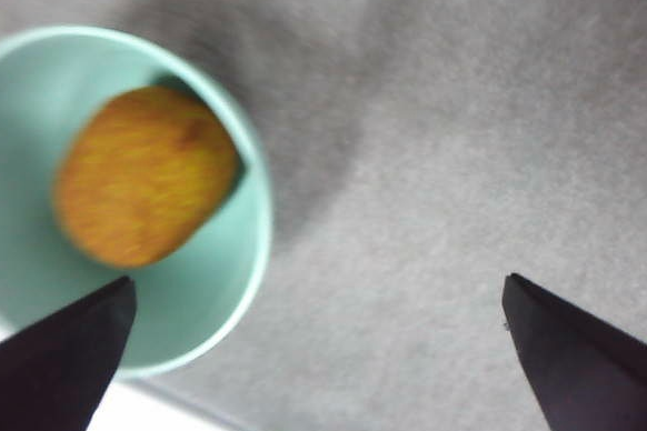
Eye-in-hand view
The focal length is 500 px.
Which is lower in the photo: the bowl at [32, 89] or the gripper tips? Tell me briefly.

The gripper tips are lower in the photo.

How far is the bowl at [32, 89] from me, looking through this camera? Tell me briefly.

17.7 cm or so.

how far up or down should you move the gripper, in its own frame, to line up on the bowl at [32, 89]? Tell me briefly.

It's 3.5 cm up.

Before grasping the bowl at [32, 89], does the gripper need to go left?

Yes.

